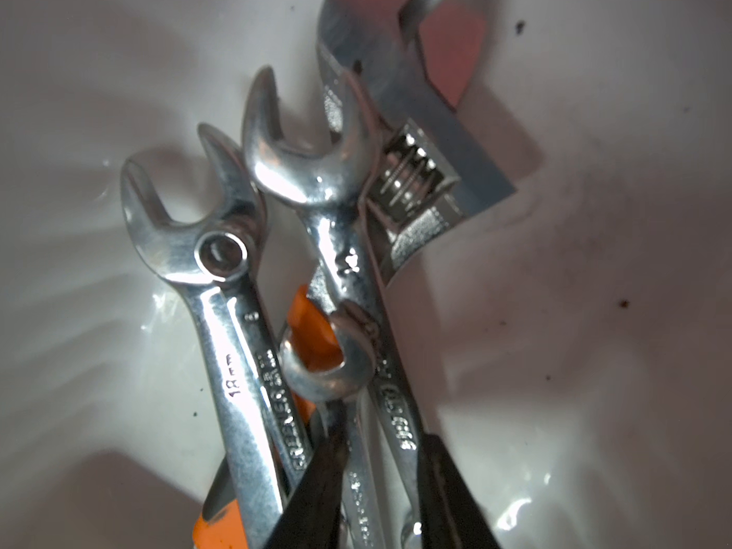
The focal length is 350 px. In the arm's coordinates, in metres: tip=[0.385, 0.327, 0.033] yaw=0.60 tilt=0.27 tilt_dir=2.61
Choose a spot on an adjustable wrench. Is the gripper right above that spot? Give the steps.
Adjustable wrench: at (402, 86)
Where the gripper would land: (380, 444)
Offset right in the image ≈ 0.004 m
Offset up in the image ≈ 0.088 m
Image right, in the arm's axes = (cos(yaw), sin(yaw)) = (cos(0.60), sin(0.60)) = (0.825, 0.565)
Image up, in the arm's axes = (-sin(yaw), cos(yaw)) = (-0.565, 0.825)
Move = offset right × image right + offset up × image up = 0.004 × (0.825, 0.565) + 0.088 × (-0.565, 0.825) = (-0.046, 0.075) m
New position = tip + move = (0.385, 0.327) + (-0.046, 0.075) = (0.339, 0.402) m
Distance to move = √((-0.046)² + 0.075²) = 0.088 m
Lined up (within 0.02 m)? 0.088 ≥ 0.02, so no
